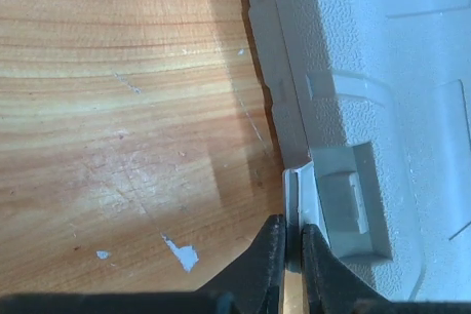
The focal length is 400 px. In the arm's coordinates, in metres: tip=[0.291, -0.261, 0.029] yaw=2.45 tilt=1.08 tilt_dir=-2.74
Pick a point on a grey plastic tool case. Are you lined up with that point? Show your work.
Grey plastic tool case: pixel (373, 22)
Spot straight below the gripper: (259, 225)
Error right in the picture ≈ 0.010 m
Error up in the picture ≈ 0.072 m
Picture right, in the arm's axes = (cos(yaw), sin(yaw)) = (cos(2.45), sin(2.45)) = (-0.770, 0.638)
Picture up, in the arm's axes = (-sin(yaw), cos(yaw)) = (-0.638, -0.770)
Move = error right × picture right + error up × picture up = 0.010 × (-0.770, 0.638) + 0.072 × (-0.638, -0.770) = (-0.054, -0.049) m
Target = tip + move = (0.291, -0.261) + (-0.054, -0.049) = (0.237, -0.310) m
Length of the move = √((-0.054)² + (-0.049)²) = 0.073 m
Lined up (within 0.02 m)? 0.073 ≥ 0.02, so no
